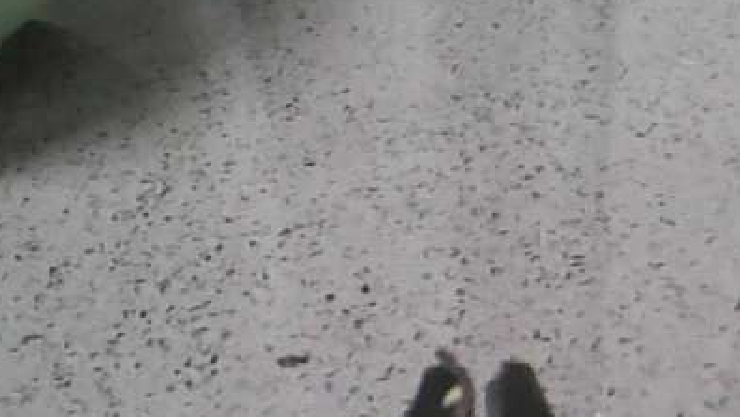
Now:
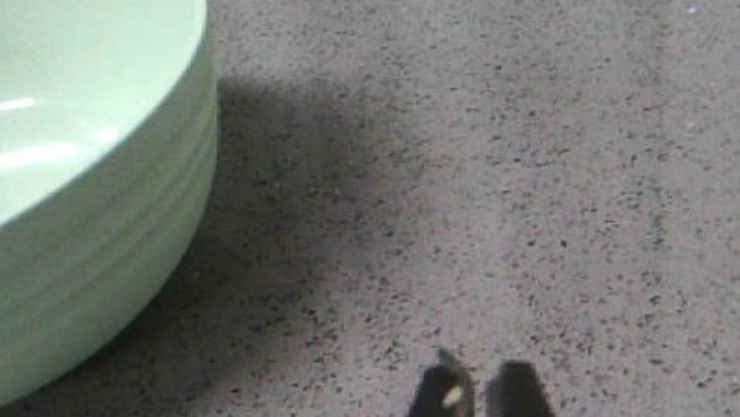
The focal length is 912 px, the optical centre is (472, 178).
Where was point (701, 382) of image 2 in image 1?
[641, 133]
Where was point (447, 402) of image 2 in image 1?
on the gripper
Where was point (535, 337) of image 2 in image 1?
[456, 96]
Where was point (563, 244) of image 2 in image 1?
[495, 26]
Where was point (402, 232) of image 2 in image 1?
[317, 15]
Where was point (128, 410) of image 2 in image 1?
out of view
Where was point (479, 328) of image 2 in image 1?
[394, 89]
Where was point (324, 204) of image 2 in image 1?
out of view
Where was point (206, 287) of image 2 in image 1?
[85, 52]
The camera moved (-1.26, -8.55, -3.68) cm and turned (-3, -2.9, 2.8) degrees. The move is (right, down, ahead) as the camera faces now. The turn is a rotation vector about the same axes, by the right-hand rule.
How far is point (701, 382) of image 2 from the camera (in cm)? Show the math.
Same point in image 1: (641, 133)
Lens distortion: small
With the camera's turn undone = (641, 133) rotated by (3, 2.9, -2.8) degrees = (686, 75)
Parallax in y = 75 - 382 = -307 px
Pixels from centre = 75 - 178 = -103 px
Depth = (focal length × move down - pixels from centre × move ahead) / parallax = (912 × (-8.55) - (-103) × (-3.68)) / (-307) = (-7797.6 - 379.04) / (-307) = -8176.64 / (-307) = 26.6 cm
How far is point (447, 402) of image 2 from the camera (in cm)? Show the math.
Same point in image 1: it moves with the camera, so can't triangulate
Depth by eye ≈ 10.0 cm
